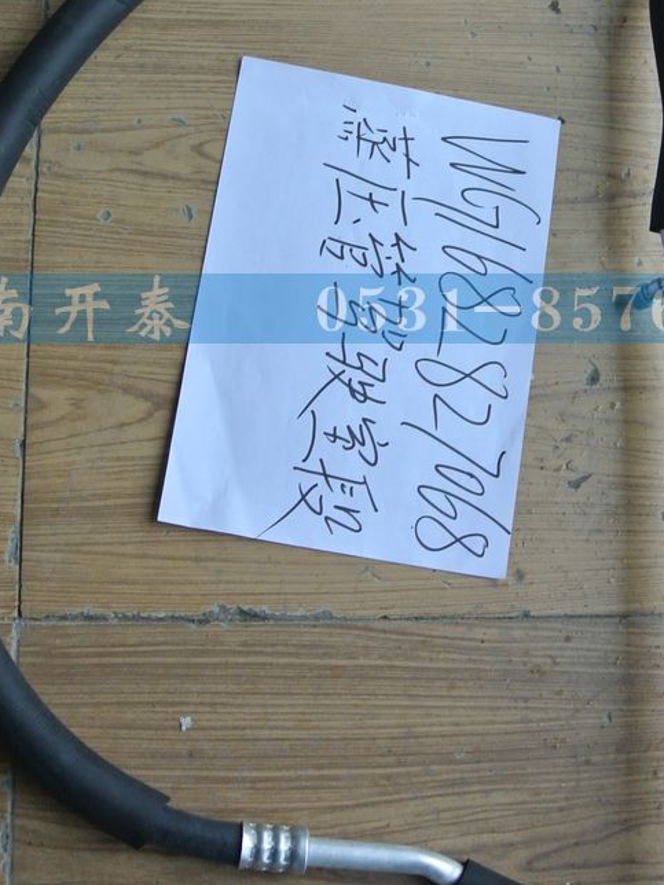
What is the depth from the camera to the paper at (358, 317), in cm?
81.8
